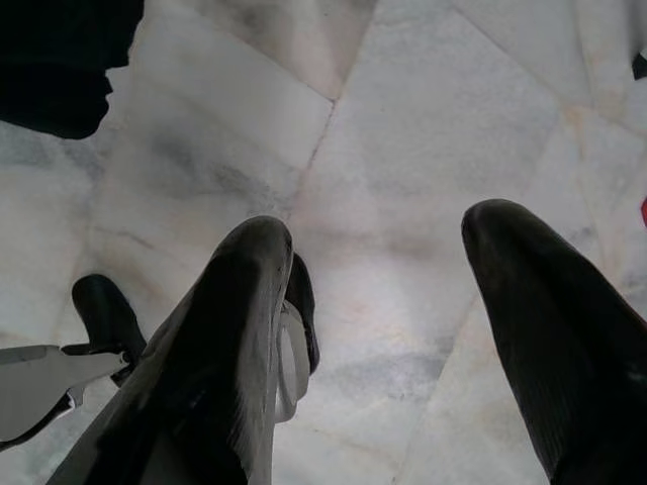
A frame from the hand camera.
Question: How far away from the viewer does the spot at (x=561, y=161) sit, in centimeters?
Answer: It's about 64 cm away.

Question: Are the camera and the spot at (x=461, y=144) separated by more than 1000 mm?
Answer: nope

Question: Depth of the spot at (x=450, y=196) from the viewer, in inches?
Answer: The depth is 25 in.

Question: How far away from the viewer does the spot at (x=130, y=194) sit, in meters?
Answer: About 0.62 m from the camera.

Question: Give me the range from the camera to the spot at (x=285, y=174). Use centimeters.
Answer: 63 cm or so.

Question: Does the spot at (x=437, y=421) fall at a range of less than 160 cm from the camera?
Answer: yep

